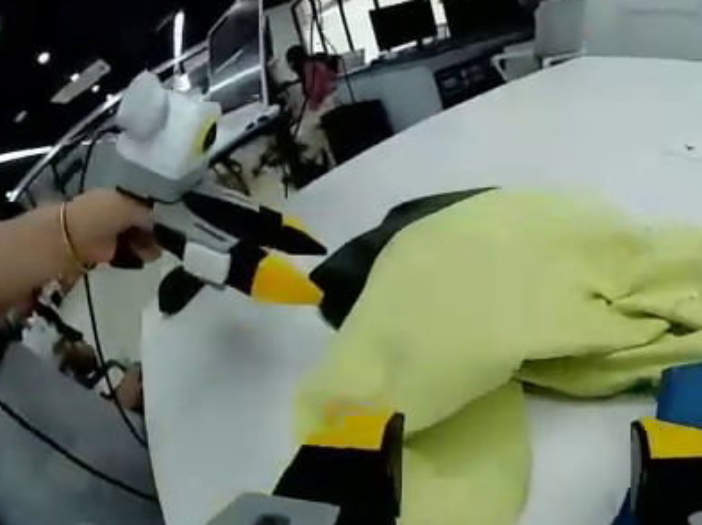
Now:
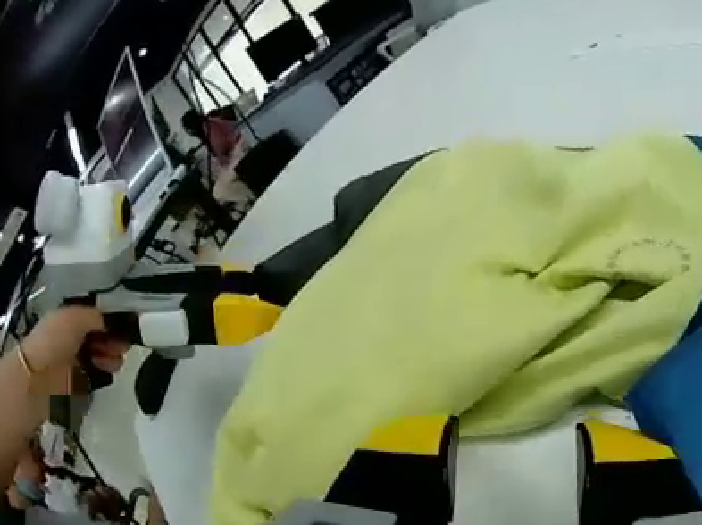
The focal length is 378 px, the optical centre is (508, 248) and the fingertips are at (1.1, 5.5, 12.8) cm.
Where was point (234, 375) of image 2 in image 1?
[260, 323]
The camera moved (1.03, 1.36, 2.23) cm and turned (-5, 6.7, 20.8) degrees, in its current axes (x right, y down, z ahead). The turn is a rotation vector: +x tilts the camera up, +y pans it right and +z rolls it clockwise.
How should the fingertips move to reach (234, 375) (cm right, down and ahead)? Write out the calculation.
Match in image 1: (260, 323)
Lens distortion: too large to triangulate
Depth by eye ≈ 23.4 cm
Right of the camera ≈ -22.3 cm
Down from the camera ≈ 10.3 cm
From the fingertips = (right, down, depth) - fingertips = (-22.3, 10.3, 23.4) - (1.1, 5.5, 12.8) = (-23.4, 4.8, 10.6) cm
If I closed now, would that point be between the fingertips? no
